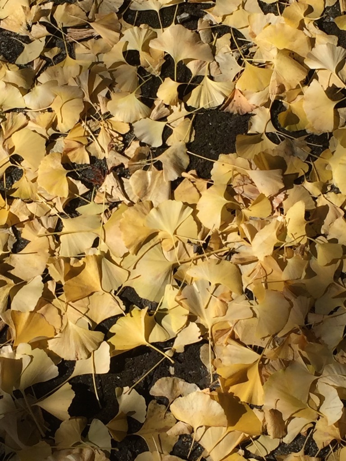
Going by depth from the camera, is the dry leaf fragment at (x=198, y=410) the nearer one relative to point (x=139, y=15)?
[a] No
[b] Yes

[b] Yes

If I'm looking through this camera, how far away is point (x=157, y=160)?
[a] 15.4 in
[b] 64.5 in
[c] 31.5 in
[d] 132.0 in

[c] 31.5 in

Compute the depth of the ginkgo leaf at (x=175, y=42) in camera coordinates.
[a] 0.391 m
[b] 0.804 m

[b] 0.804 m

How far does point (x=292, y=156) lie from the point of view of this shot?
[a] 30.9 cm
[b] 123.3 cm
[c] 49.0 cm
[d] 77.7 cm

[d] 77.7 cm

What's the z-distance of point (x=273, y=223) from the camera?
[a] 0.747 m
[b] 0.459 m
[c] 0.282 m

[a] 0.747 m

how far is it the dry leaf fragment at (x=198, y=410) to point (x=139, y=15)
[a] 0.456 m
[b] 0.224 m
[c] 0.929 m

[a] 0.456 m

